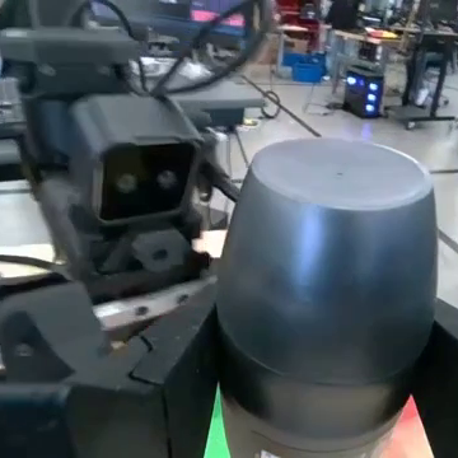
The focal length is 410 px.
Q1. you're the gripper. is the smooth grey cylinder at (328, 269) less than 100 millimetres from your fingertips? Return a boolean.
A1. true

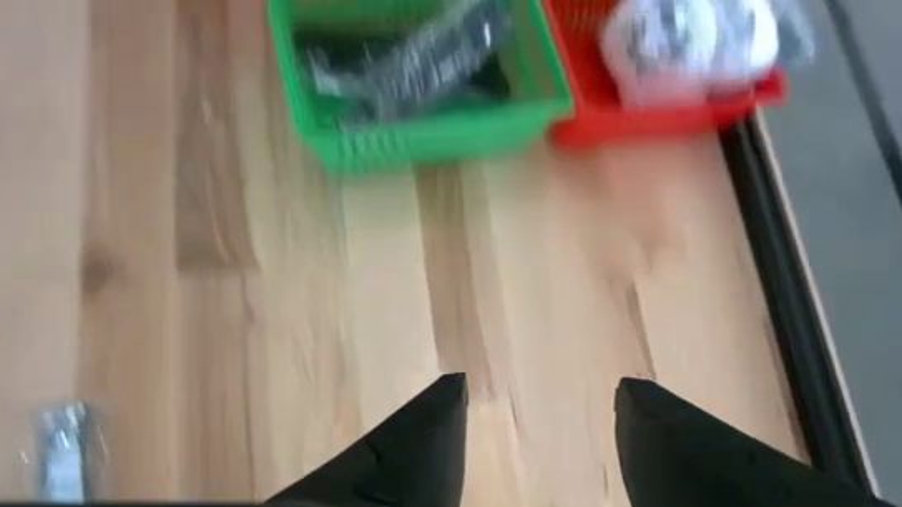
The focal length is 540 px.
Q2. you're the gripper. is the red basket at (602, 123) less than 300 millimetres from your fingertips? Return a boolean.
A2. true

